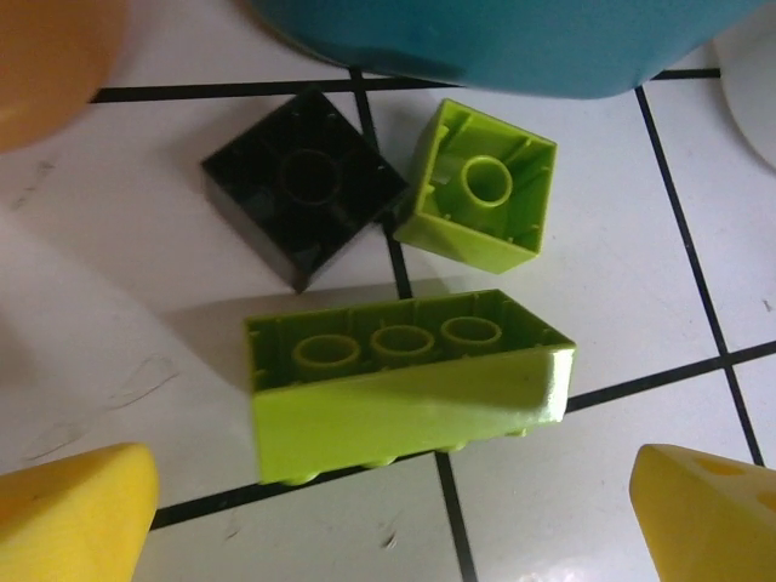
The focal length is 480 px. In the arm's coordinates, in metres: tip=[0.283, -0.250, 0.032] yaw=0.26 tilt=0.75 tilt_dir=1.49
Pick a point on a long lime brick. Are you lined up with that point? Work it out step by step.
Long lime brick: at (406, 382)
Spot straight below the gripper: (392, 468)
Offset right in the picture ≈ -0.001 m
Offset up in the picture ≈ 0.017 m
Picture right, in the arm's axes = (cos(yaw), sin(yaw)) = (cos(0.26), sin(0.26)) = (0.966, 0.257)
Picture up, in the arm's axes = (-sin(yaw), cos(yaw)) = (-0.257, 0.966)
Move = offset right × picture right + offset up × picture up = -0.001 × (0.966, 0.257) + 0.017 × (-0.257, 0.966) = (-0.005, 0.016) m
Target = tip + move = (0.283, -0.250) + (-0.005, 0.016) = (0.278, -0.234) m
Length of the move = √((-0.005)² + 0.016²) = 0.017 m
Lined up (within 0.02 m)? 0.017 < 0.02, so yes
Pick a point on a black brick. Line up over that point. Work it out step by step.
Black brick: at (303, 188)
Spot straight below the gripper: (392, 468)
Offset right in the picture ≈ -0.020 m
Offset up in the picture ≈ 0.057 m
Picture right, in the arm's axes = (cos(yaw), sin(yaw)) = (cos(0.26), sin(0.26)) = (0.966, 0.257)
Picture up, in the arm's axes = (-sin(yaw), cos(yaw)) = (-0.257, 0.966)
Move = offset right × picture right + offset up × picture up = -0.020 × (0.966, 0.257) + 0.057 × (-0.257, 0.966) = (-0.034, 0.050) m
Target = tip + move = (0.283, -0.250) + (-0.034, 0.050) = (0.249, -0.200) m
Length of the move = √((-0.034)² + 0.050²) = 0.060 m
Lined up before the move (within 0.02 m)? 0.060 ≥ 0.02, so no
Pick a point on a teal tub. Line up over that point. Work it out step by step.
Teal tub: at (509, 43)
Spot straight below the gripper: (392, 468)
Offset right in the picture ≈ 0.026 m
Offset up in the picture ≈ 0.097 m
Picture right, in the arm's axes = (cos(yaw), sin(yaw)) = (cos(0.26), sin(0.26)) = (0.966, 0.257)
Picture up, in the arm's axes = (-sin(yaw), cos(yaw)) = (-0.257, 0.966)
Move = offset right × picture right + offset up × picture up = 0.026 × (0.966, 0.257) + 0.097 × (-0.257, 0.966) = (0.000, 0.100) m
Target = tip + move = (0.283, -0.250) + (0.000, 0.100) = (0.283, -0.150) m
Length of the move = √(0.000² + 0.100²) = 0.100 m
Lined up before the move (within 0.02 m)? 0.100 ≥ 0.02, so no
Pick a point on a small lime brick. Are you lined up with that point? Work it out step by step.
Small lime brick: at (481, 194)
Spot straight below the gripper: (392, 468)
Offset right in the picture ≈ 0.027 m
Offset up in the picture ≈ 0.065 m
Picture right, in the arm's axes = (cos(yaw), sin(yaw)) = (cos(0.26), sin(0.26)) = (0.966, 0.257)
Picture up, in the arm's axes = (-sin(yaw), cos(yaw)) = (-0.257, 0.966)
Move = offset right × picture right + offset up × picture up = 0.027 × (0.966, 0.257) + 0.065 × (-0.257, 0.966) = (0.009, 0.070) m
Target = tip + move = (0.283, -0.250) + (0.009, 0.070) = (0.292, -0.180) m
Length of the move = √(0.009² + 0.070²) = 0.071 m
Lined up (within 0.02 m)? 0.071 ≥ 0.02, so no
